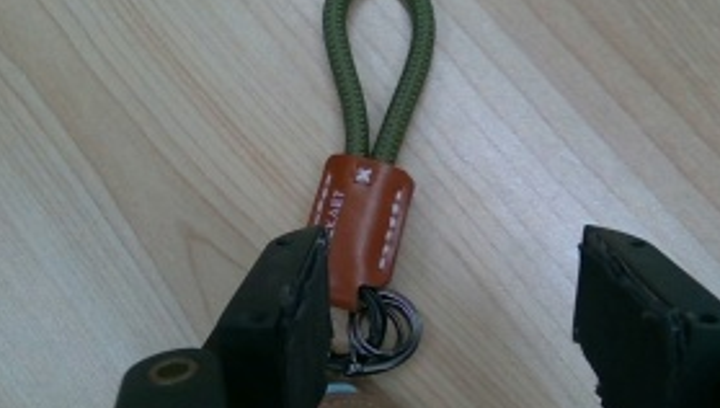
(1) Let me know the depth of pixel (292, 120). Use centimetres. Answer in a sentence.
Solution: From where the picture was taken, pixel (292, 120) is about 17.1 centimetres away.
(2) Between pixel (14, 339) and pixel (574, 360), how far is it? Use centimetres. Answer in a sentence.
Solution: The actual distance between pixel (574, 360) and pixel (14, 339) is close to 16.2 centimetres.
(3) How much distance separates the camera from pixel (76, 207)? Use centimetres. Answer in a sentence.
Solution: From the lens, pixel (76, 207) is about 17.5 centimetres away.
